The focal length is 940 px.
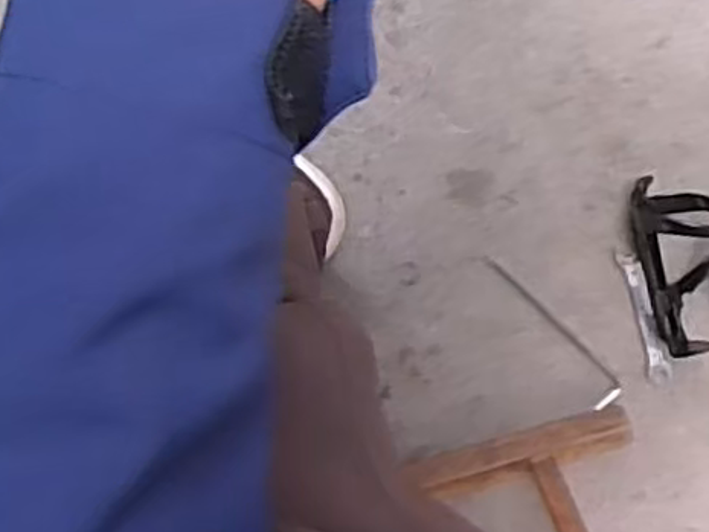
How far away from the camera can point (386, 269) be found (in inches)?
31.30

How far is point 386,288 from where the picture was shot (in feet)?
2.620

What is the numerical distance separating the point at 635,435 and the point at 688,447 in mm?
47

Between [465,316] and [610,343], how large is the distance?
0.122m

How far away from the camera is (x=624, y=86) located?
777mm

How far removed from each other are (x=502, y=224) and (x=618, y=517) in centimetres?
26.8

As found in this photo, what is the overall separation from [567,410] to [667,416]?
0.261 feet

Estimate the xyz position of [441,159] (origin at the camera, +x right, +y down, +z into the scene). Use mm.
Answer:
(69, -87, 777)

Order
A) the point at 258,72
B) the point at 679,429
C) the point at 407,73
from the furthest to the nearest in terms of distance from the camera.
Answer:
the point at 679,429, the point at 407,73, the point at 258,72

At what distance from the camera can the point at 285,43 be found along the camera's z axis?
0.178 m

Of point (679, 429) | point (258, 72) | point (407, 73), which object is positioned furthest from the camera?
point (679, 429)

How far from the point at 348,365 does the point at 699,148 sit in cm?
52.7

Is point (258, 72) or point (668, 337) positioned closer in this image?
point (258, 72)

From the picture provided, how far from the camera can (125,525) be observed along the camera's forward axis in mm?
186

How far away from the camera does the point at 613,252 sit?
80.4cm

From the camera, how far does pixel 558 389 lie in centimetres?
81.8

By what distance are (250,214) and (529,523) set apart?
27.17 inches

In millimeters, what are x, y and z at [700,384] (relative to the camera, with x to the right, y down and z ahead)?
(281, 97, 819)

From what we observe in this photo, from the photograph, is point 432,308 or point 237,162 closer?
point 237,162

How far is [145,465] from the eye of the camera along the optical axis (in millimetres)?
185

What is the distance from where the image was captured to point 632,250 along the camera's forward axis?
79.8 cm

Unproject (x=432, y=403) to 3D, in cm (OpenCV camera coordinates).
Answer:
(6.4, 11.5, 81.4)

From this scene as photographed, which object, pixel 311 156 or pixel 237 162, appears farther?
pixel 311 156
